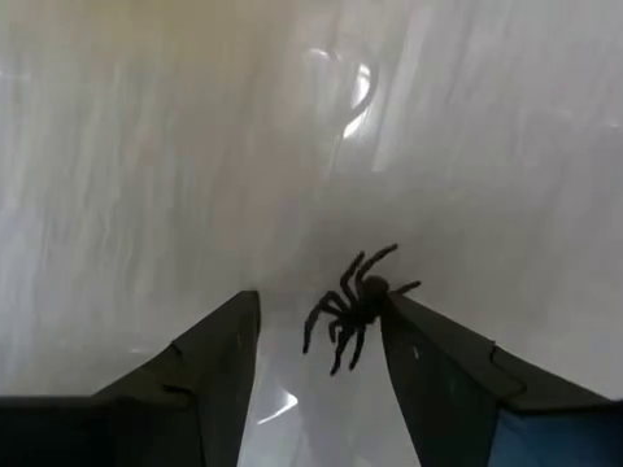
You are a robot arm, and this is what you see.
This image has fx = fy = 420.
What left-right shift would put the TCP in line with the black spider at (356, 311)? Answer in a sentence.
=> The sideways correction needed to align the end effector with the black spider at (356, 311) is 0.9 cm right.
